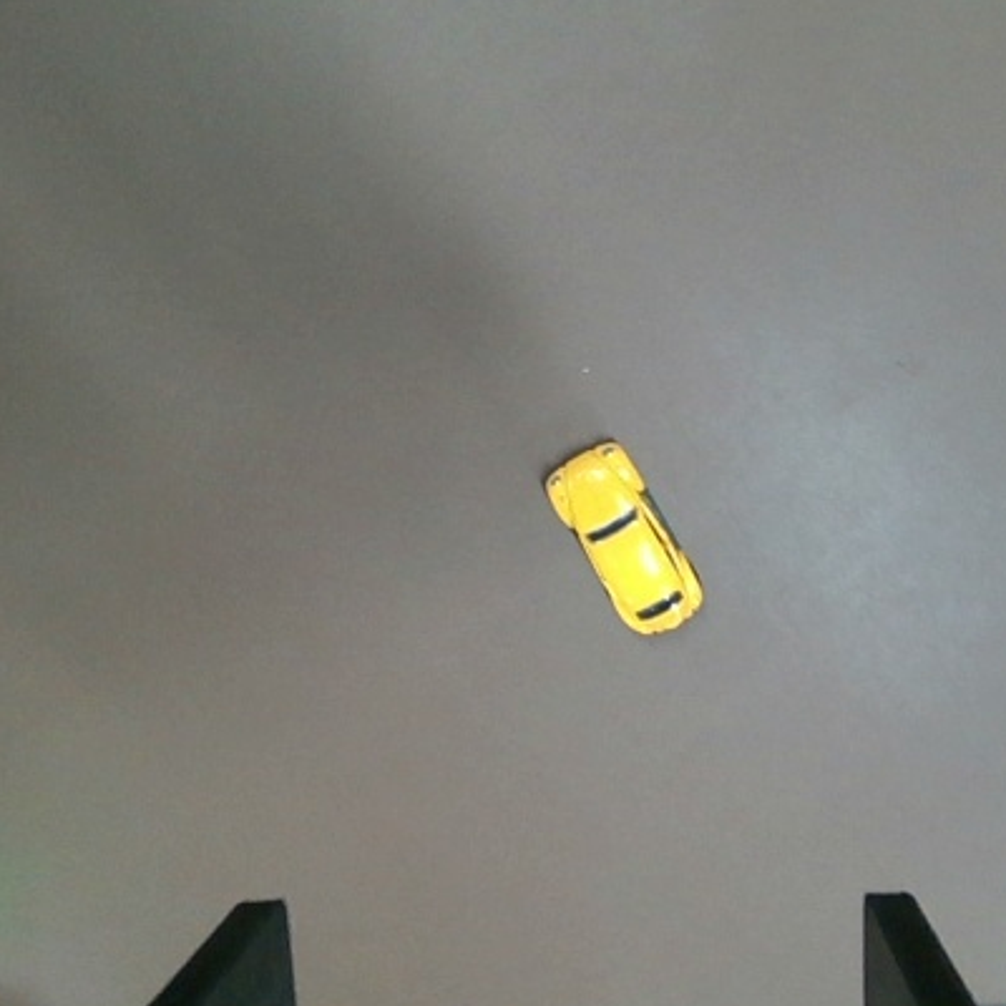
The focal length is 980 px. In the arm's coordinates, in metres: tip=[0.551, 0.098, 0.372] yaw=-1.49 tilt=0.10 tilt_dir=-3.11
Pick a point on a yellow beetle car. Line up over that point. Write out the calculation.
Yellow beetle car: at (597, 489)
Spot straight below the gripper: (619, 531)
Gap right in the picture ≈ -0.010 m
Gap up in the picture ≈ 0.021 m
Picture right, in the arm's axes = (cos(yaw), sin(yaw)) = (cos(-1.49), sin(-1.49)) = (0.081, -0.997)
Picture up, in the arm's axes = (-sin(yaw), cos(yaw)) = (0.997, 0.081)
Move = gap right × picture right + gap up × picture up = -0.010 × (0.081, -0.997) + 0.021 × (0.997, 0.081) = (0.020, 0.012) m
Goal = tip + move = (0.551, 0.098) + (0.020, 0.012) = (0.571, 0.110) m
Length of the move = √(0.020² + 0.012²) = 0.023 m
Lined up to begin with (within 0.02 m)? 0.023 ≥ 0.02, so no
